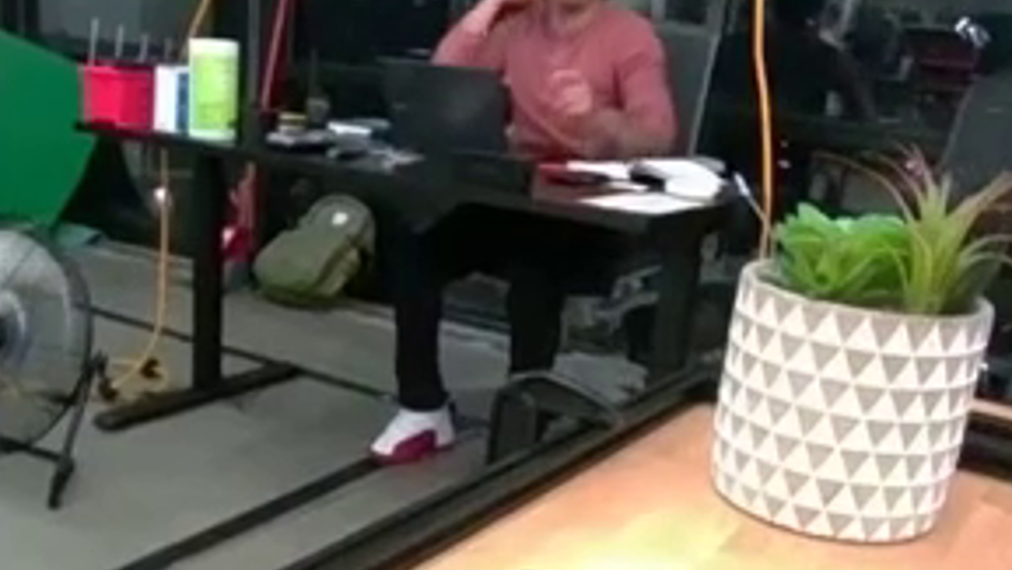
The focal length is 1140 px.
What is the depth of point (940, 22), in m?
3.11
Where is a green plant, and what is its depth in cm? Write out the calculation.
Position in the image: (908, 260)
Opposite edges: (787, 222), (1010, 244)
Size in the image = √((1010 − 787)² + (244 − 222)²) = 224 px
True size ≈ 11.3 cm
Distance from the camera = focal length × true size / size in the image = 1140 × 11.3 / 224 = 57.5 cm
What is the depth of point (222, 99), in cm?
239.3
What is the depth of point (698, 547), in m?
0.59
